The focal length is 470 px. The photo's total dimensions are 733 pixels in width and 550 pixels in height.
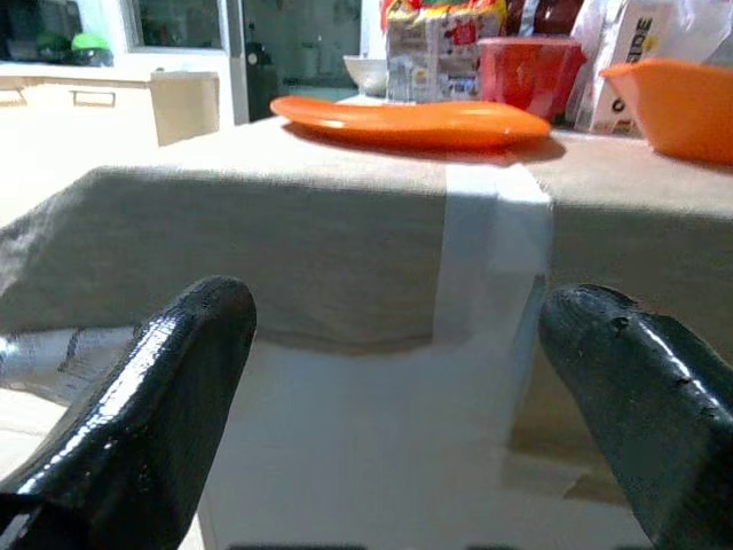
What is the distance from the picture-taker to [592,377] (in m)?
0.085

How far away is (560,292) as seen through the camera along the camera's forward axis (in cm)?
9.7

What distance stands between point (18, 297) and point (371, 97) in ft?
2.044

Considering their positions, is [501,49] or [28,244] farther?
[501,49]

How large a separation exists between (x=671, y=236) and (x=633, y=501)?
149 mm

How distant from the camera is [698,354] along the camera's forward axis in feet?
0.219

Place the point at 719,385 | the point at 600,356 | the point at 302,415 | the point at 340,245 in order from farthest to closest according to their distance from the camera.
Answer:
the point at 302,415, the point at 340,245, the point at 600,356, the point at 719,385

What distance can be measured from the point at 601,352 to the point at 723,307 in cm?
16.0

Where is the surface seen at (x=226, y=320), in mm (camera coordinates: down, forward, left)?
(9, 85, 26)

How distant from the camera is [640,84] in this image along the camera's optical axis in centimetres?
29.1

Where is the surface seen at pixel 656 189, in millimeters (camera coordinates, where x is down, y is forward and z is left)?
(-37, 211, -133)

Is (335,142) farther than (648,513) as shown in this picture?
Yes

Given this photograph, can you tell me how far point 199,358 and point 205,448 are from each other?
16 millimetres

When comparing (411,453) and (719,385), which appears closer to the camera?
(719,385)

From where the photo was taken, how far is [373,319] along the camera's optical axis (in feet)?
0.767

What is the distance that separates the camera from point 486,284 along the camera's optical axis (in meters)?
0.215

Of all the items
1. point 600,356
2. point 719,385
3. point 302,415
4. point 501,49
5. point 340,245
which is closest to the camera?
point 719,385

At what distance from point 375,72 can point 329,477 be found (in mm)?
653

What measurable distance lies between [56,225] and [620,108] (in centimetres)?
45.2

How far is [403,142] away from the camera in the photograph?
0.944 ft

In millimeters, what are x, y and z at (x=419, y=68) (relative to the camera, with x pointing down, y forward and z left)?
(-246, 565, -65)

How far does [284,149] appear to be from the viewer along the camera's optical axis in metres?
0.268

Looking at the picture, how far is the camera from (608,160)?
27.9cm
